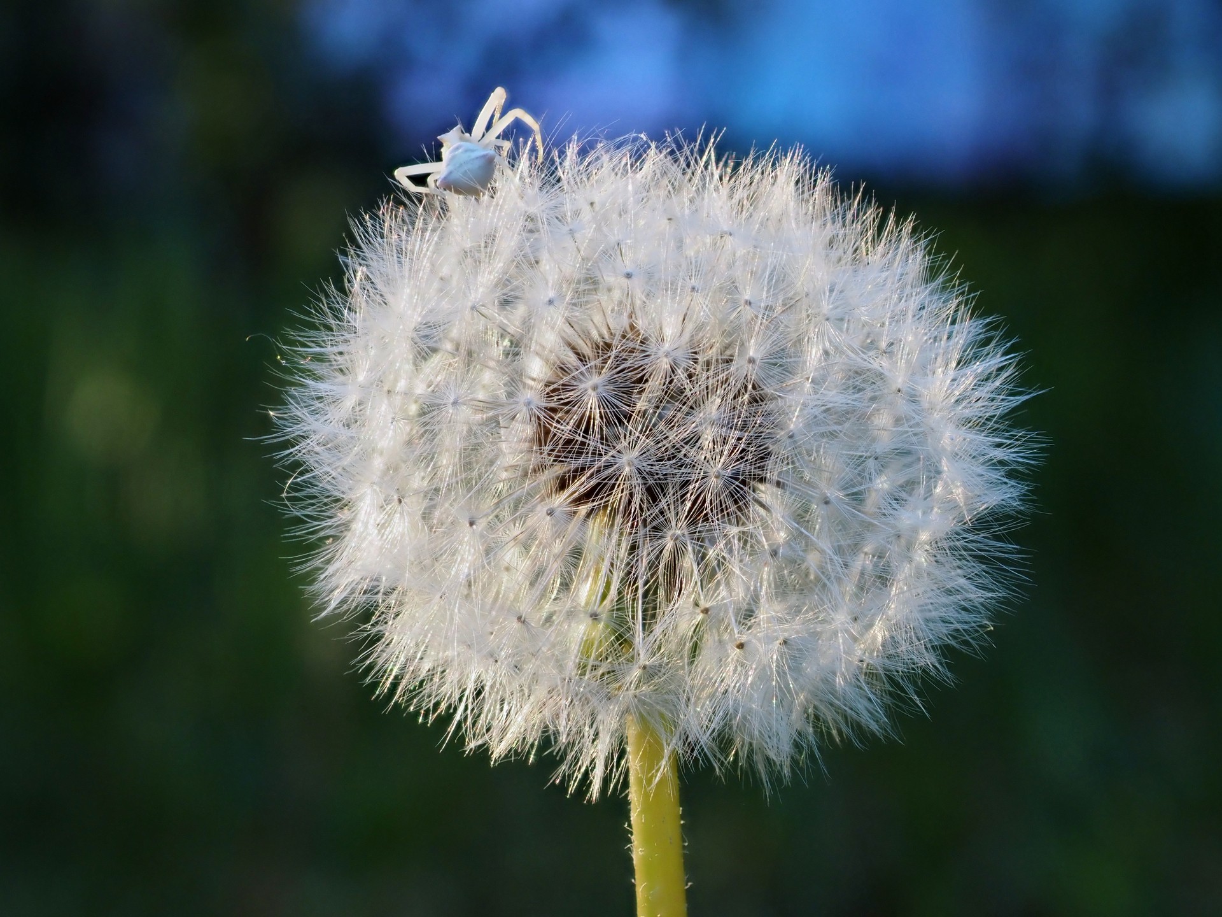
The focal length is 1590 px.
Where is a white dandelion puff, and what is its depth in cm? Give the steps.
Location: (653, 458)
Opposite edges: (280, 416), (1019, 489)
Size in the image = √((1019 - 280)² + (489 - 416)²) = 743 px
True size ≈ 4.5 cm
Distance = focal length · true size / size in the image = 1590 · 4.5 / 743 = 9.6 cm
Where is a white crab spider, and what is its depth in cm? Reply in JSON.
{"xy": [470, 153], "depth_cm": 9.5}
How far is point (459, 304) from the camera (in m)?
0.097
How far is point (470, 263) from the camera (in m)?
0.098
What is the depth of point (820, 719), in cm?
10.0
